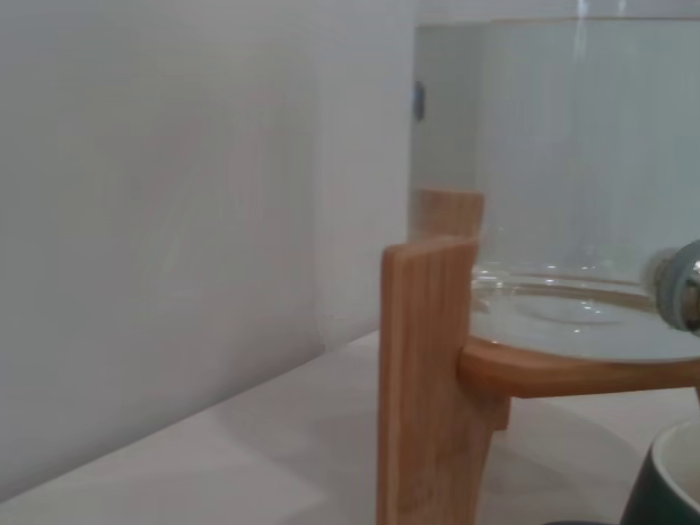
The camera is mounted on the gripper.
Operator: From the camera, how far is the faucet located at x=685, y=281, in cm?
Robot: Close to 22.6 cm.
Operator: From the camera, how far is point x=582, y=482, in cm?
Robot: Close to 35.4 cm.
Operator: From the camera, how far is point x=183, y=384, in cm?
Robot: Close to 41.9 cm.
Operator: From the camera, how far is point x=509, y=449, in cm?
Robot: Close to 38.1 cm.
Operator: From the camera, how far is point x=242, y=66, in cm?
Robot: Close to 40.2 cm.
Operator: From the camera, how far is point x=338, y=199, in cm?
Robot: Close to 49.0 cm.
Operator: Does point x=304, y=238 sit beyond the 100 cm mark from the camera?
Robot: No.
Operator: Let me know the depth of point x=483, y=502. Report lengths in cm.
Robot: 33.6 cm.
